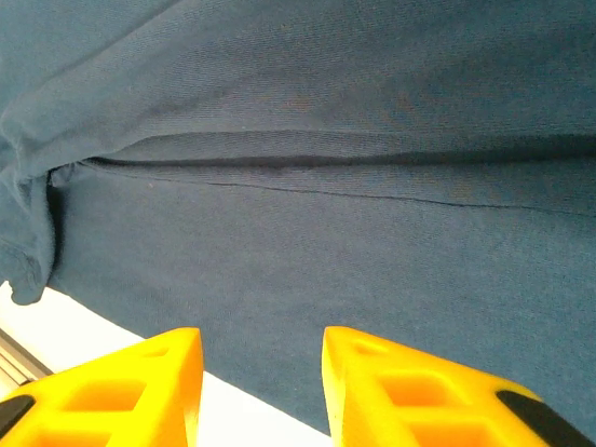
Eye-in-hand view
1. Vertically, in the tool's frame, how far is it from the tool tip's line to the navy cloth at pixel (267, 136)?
up: 0.7 in
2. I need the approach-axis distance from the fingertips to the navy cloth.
3.4 in
